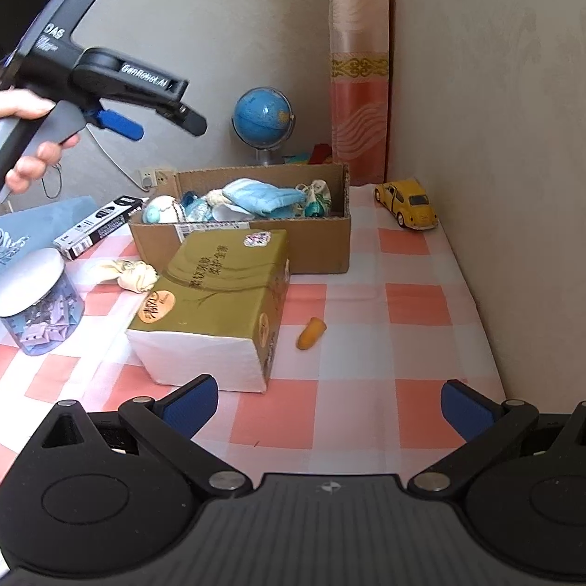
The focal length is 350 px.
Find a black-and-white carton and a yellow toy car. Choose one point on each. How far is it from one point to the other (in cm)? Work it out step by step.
Black-and-white carton: pixel (102, 224), depth ≈ 42.5 cm
Yellow toy car: pixel (408, 203), depth ≈ 40.4 cm
Difference across the image ≈ 43.0 cm
Depth difference = 42.5 − 40.4 = 2.1 cm
Distance = √(difference across the image² + depth difference²) = √(43.0² + 2.1²) = 43.1 cm
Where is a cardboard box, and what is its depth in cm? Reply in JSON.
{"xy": [324, 241], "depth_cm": 31.9}
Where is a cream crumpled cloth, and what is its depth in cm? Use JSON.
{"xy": [130, 273], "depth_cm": 31.2}
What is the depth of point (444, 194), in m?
0.410
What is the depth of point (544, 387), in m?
0.187
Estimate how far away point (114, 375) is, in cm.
24.7
